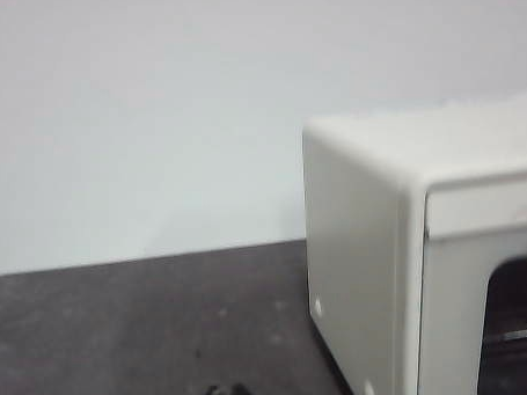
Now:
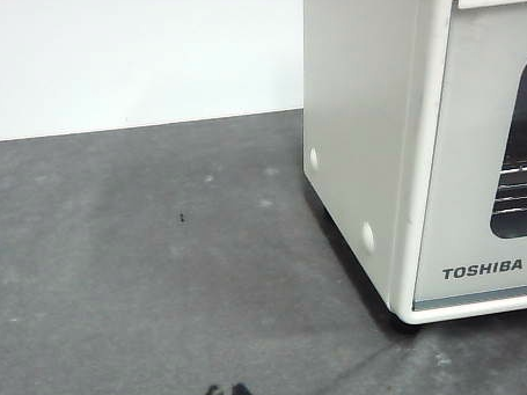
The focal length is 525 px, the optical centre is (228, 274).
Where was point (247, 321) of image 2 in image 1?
out of view
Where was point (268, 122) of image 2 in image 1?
[275, 252]
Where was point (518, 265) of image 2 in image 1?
out of view
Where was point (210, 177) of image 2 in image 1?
[223, 311]
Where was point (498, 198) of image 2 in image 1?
[483, 369]
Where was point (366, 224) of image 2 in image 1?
[368, 382]
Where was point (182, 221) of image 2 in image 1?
[198, 358]
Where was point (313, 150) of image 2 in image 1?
[317, 300]
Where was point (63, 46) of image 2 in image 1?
[91, 190]
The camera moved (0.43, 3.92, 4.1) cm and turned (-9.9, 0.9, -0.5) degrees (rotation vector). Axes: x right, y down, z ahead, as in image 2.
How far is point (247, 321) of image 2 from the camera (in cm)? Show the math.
Same point in image 1: out of view, so can't triangulate
Estimated depth ≈ 33.2 cm
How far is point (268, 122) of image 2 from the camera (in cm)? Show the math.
Same point in image 1: (275, 252)
Lens distortion: small
Without the rotation = (275, 252) rotated by (9.9, -0.9, 0.5) degrees = (268, 160)
Shift in y = 160 - 122 = 38 px
Pixels from centre = 160 - 274 = -114 px
Depth = (focal length * move down - pixels from centre * move ahead) / shift = (525 * 3.92 - (-114) * 4.1) / 38 = (2058 - (-467.4)) / 38 = 2525.4 / 38 = 66.5 cm
